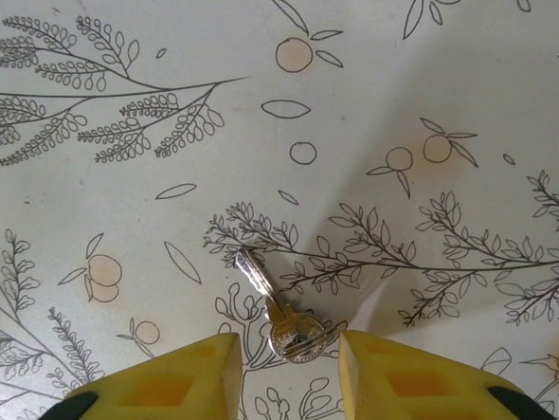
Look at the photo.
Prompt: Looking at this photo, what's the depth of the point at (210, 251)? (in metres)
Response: I'd estimate 0.096m.

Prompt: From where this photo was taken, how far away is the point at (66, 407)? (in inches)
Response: 2.4in, roughly.

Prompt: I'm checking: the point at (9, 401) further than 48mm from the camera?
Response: yes

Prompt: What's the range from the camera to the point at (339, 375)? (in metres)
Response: Roughly 0.094m from the viewpoint.

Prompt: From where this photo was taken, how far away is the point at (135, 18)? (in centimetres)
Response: It's roughly 8.7cm from the lens.

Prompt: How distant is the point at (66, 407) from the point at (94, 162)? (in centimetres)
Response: Looks like 5.6cm.

